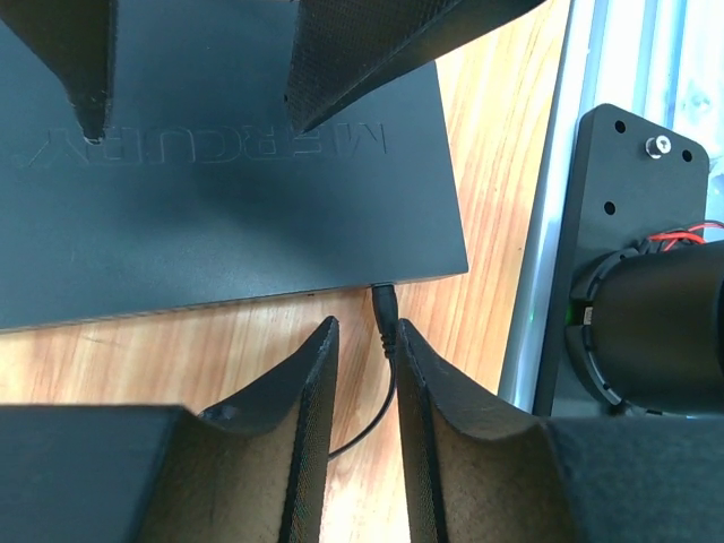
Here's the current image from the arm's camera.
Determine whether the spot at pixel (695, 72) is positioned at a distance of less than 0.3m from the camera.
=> yep
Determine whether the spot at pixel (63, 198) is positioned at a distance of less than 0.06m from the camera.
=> nope
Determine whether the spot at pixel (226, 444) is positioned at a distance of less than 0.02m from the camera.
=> nope
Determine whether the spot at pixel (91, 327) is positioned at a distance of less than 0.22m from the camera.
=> yep
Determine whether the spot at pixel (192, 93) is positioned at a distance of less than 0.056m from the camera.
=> nope
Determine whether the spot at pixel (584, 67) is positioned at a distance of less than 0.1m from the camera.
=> nope
